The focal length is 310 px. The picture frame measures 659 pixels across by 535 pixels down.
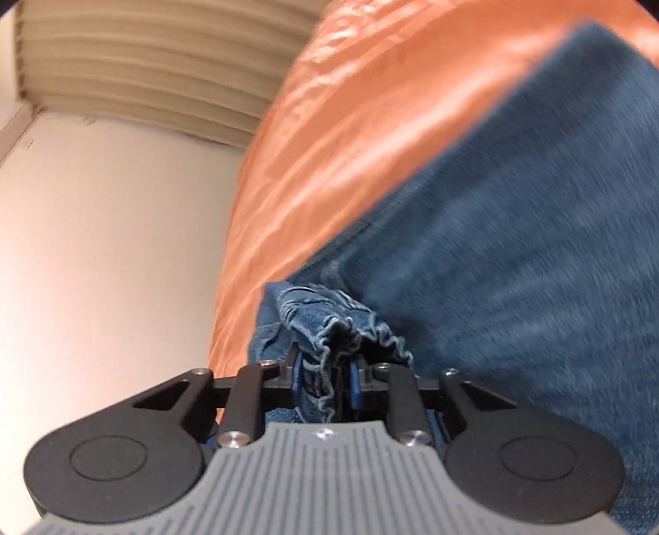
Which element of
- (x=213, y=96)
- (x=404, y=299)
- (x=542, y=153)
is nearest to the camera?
(x=542, y=153)

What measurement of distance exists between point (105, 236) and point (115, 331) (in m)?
0.487

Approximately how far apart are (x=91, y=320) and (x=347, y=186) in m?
1.328

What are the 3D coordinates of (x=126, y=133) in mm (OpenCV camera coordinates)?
(-1267, -902, 1489)

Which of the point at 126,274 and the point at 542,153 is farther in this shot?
the point at 126,274

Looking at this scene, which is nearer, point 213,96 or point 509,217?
point 509,217

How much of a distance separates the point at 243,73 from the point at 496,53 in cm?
159.8

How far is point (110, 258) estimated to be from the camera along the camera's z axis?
1197mm

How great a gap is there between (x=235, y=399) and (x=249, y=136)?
192.3 cm

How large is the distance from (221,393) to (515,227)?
13.4 cm

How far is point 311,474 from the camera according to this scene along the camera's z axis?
4.6 centimetres

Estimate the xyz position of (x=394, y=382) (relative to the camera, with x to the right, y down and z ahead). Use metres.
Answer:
(0.019, 0.030, 0.083)

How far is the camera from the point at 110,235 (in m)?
1.235

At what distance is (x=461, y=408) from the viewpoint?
6.5cm

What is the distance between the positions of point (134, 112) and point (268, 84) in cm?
90.5

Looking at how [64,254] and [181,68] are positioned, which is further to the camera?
[181,68]

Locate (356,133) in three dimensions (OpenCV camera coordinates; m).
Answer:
(0.031, -0.149, 0.295)

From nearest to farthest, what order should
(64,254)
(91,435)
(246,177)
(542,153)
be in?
(91,435), (542,153), (246,177), (64,254)

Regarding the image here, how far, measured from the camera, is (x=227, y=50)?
3.885 ft

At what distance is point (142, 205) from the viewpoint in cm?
138.3

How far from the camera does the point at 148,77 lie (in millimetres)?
1266

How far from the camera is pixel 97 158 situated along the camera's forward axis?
1336mm

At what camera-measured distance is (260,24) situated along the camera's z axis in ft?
3.487
